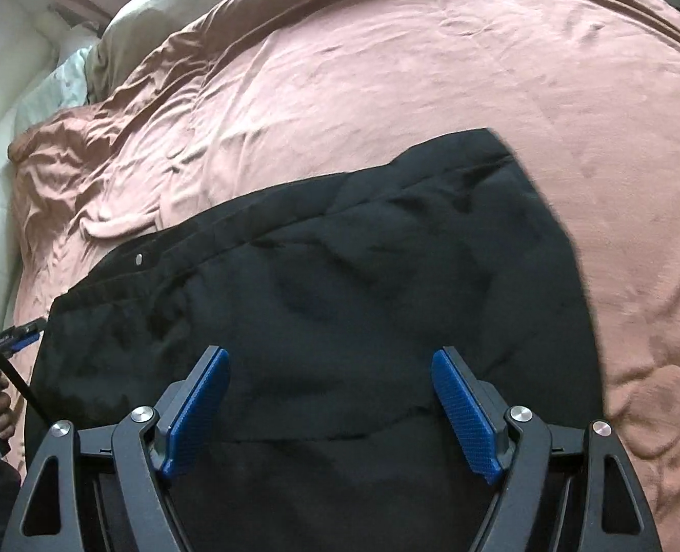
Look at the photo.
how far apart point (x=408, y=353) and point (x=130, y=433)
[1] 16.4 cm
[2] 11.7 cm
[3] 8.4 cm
[2] 11.7 cm
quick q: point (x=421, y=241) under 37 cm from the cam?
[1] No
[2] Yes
[2] Yes
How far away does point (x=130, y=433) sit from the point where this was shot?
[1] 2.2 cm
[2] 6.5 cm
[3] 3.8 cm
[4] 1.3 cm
[2] 6.5 cm
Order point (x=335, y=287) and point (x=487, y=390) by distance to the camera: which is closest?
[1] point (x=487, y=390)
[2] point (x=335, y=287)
[1] point (x=487, y=390)
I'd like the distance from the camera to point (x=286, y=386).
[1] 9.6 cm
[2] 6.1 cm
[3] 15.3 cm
[3] 15.3 cm
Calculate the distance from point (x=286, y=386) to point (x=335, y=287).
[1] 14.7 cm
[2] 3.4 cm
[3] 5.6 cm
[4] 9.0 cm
[3] 5.6 cm
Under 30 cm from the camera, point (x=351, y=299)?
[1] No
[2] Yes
[2] Yes
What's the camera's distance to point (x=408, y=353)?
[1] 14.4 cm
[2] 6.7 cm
[1] 14.4 cm
